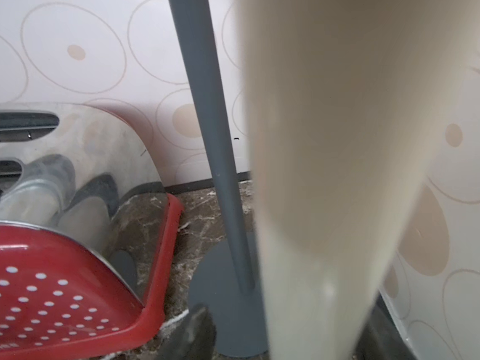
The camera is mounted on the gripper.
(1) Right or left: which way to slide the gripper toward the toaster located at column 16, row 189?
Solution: left
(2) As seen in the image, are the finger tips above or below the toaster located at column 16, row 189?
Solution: below
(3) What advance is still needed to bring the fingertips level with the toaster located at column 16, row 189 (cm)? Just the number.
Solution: 10.8
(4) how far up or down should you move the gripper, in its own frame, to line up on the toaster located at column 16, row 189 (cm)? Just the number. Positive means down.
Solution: 2.5
